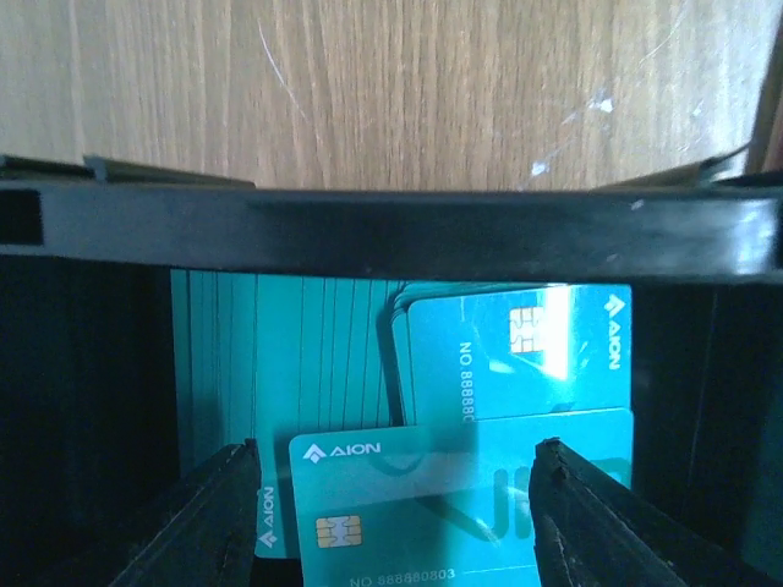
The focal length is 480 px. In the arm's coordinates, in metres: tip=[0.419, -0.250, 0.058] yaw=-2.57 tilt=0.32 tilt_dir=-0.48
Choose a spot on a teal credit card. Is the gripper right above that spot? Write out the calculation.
Teal credit card: at (545, 349)
Spot straight below the gripper: (409, 420)
Offset right in the image ≈ 0.032 m
Offset up in the image ≈ 0.019 m
Image right, in the arm's axes = (cos(yaw), sin(yaw)) = (cos(-2.57), sin(-2.57)) = (-0.841, -0.541)
Image up, in the arm's axes = (-sin(yaw), cos(yaw)) = (0.541, -0.841)
Move = offset right × image right + offset up × image up = 0.032 × (-0.841, -0.541) + 0.019 × (0.541, -0.841) = (-0.017, -0.033) m
New position = tip + move = (0.419, -0.250) + (-0.017, -0.033) = (0.402, -0.283) m
Length of the move = √((-0.017)² + (-0.033)²) = 0.037 m
Lined up (within 0.02 m)? 0.037 ≥ 0.02, so no
